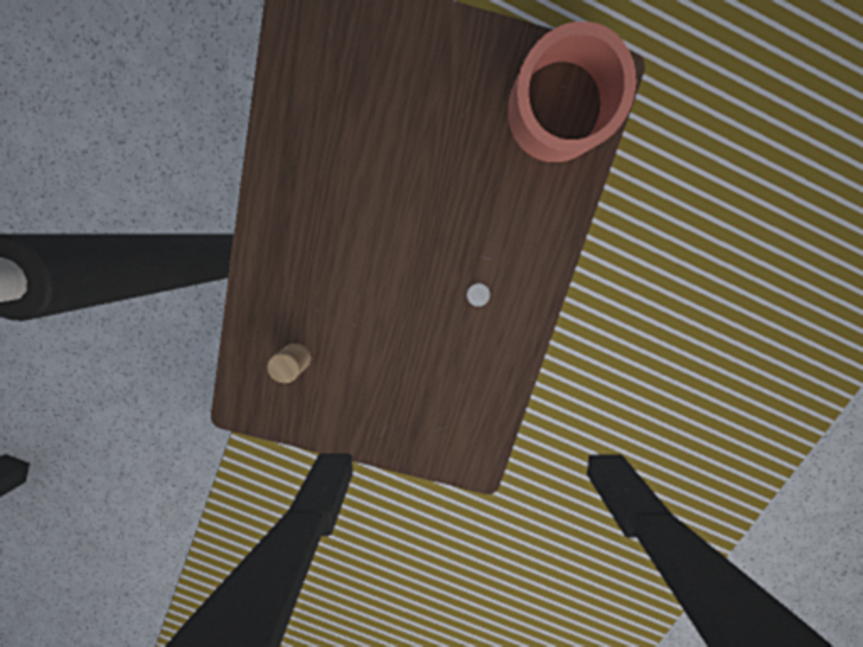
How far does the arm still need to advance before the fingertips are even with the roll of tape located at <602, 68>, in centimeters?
26.1 centimeters
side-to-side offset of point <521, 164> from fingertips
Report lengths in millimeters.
Right: 71 millimeters
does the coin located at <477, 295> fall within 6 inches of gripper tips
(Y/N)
N
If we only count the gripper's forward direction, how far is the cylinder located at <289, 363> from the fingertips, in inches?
9.9 inches
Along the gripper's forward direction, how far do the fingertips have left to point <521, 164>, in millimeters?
283 millimeters
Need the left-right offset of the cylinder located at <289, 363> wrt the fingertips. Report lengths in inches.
Left: 6.2 inches
